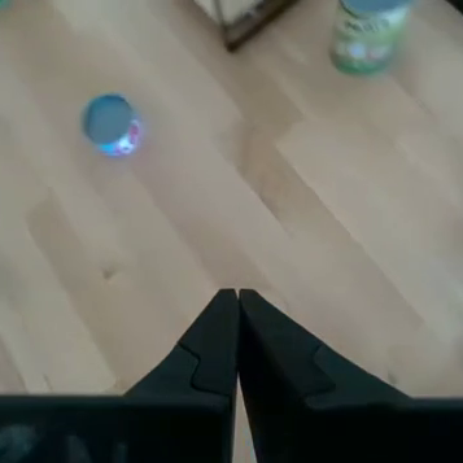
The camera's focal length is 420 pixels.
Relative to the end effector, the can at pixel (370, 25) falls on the right.
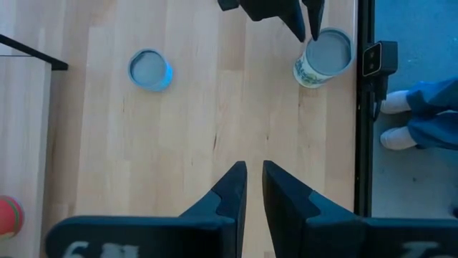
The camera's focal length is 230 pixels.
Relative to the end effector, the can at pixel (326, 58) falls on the right.
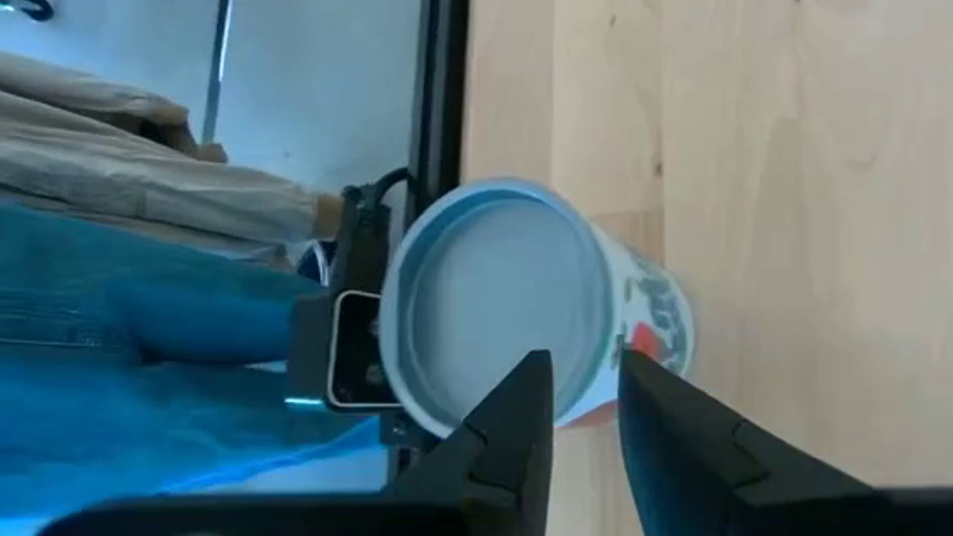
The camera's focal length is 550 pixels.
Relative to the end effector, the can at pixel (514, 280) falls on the left.
